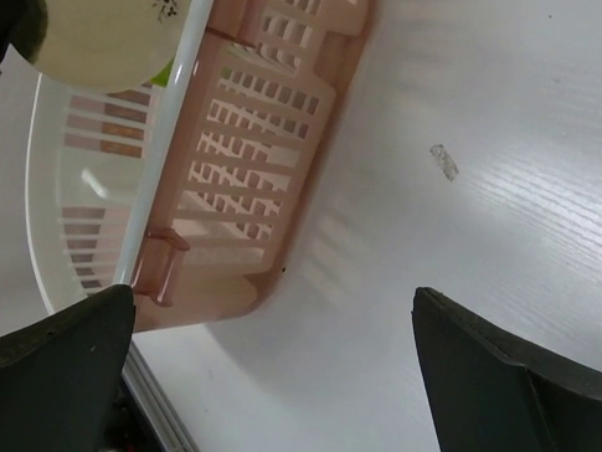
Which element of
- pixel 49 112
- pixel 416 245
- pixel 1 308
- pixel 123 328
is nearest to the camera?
pixel 123 328

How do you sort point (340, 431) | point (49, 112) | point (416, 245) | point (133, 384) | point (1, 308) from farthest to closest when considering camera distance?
point (1, 308)
point (133, 384)
point (49, 112)
point (340, 431)
point (416, 245)

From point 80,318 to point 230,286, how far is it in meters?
0.300

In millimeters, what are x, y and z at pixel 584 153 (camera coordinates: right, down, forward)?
(159, -41, 276)

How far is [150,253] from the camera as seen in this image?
1.056 ft

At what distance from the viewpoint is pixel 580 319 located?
26.9 centimetres

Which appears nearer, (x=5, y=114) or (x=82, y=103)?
(x=82, y=103)

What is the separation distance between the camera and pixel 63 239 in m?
0.511

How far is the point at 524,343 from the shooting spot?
99 mm

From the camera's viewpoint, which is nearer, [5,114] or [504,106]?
[504,106]

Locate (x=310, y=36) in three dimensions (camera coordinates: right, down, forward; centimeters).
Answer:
(0.7, -13.6, 35.1)

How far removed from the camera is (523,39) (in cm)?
30.8

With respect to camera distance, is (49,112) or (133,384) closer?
(49,112)

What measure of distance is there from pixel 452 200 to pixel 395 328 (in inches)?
3.97

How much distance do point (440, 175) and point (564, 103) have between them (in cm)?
8.8

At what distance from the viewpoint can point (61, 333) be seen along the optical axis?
0.332ft

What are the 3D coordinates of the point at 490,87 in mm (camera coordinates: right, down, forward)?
(124, -90, 321)

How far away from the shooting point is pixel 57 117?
540mm

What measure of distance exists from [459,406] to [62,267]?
1.518ft

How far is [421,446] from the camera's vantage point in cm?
33.1

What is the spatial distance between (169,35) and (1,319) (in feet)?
2.047

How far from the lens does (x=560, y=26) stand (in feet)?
0.959

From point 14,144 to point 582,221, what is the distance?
71.3 cm
